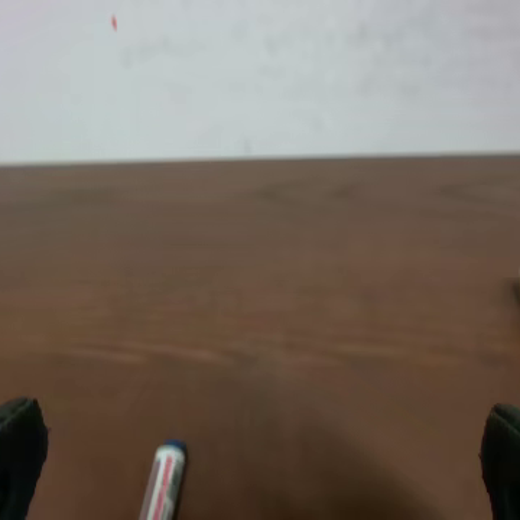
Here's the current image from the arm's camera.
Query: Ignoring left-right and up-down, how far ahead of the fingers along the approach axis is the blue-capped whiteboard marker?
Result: approximately 84 mm
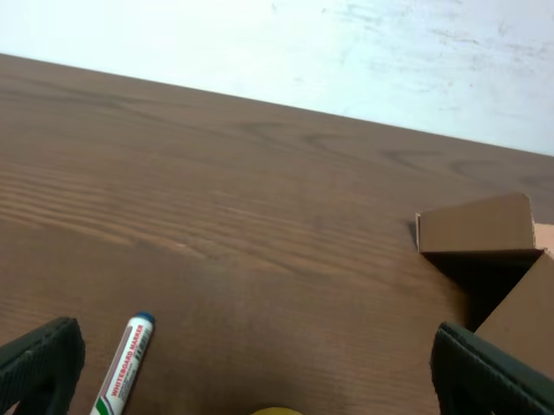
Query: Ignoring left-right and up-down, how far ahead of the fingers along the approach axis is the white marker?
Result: approximately 64 mm
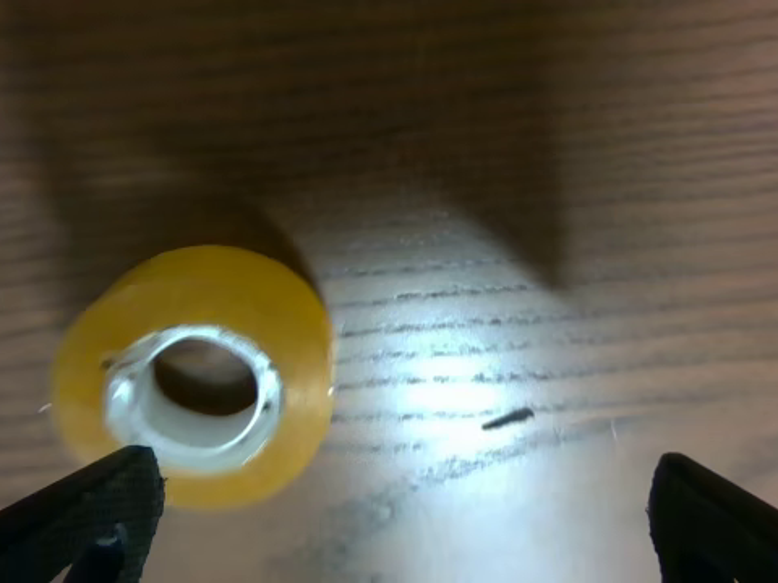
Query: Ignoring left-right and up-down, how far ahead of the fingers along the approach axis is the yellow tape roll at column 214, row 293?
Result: approximately 16 mm
